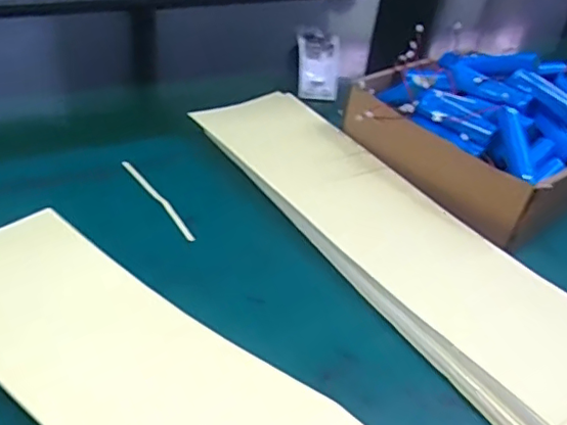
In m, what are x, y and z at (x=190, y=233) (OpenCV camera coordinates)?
(-0.072, 0.016, 0.452)

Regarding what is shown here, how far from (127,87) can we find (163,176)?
1.052 metres

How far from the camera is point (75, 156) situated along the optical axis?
0.524m

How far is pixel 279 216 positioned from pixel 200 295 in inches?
4.51

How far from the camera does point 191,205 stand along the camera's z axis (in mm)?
481

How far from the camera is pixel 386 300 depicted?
1.324 ft

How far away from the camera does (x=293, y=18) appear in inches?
45.53

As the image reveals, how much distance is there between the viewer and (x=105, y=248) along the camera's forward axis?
42.9cm

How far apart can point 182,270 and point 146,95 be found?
1.135m

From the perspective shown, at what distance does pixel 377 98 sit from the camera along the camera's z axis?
1.720ft

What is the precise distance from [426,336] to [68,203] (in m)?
0.290

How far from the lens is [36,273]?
0.400 metres

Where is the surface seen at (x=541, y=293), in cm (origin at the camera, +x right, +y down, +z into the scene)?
(19.0, 6.0, 42.9)

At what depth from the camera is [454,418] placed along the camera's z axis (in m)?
0.340

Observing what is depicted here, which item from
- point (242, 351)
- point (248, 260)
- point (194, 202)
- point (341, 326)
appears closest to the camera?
point (242, 351)

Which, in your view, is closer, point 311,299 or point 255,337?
point 255,337

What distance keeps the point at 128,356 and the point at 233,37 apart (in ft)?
3.417

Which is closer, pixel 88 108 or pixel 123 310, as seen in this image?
pixel 123 310

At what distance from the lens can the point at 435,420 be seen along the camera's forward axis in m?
0.336

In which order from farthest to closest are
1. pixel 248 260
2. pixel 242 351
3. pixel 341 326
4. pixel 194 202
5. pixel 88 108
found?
1. pixel 88 108
2. pixel 194 202
3. pixel 248 260
4. pixel 341 326
5. pixel 242 351

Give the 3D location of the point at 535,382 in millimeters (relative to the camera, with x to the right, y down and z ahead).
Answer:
(189, 127, 436)

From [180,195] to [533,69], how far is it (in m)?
0.324
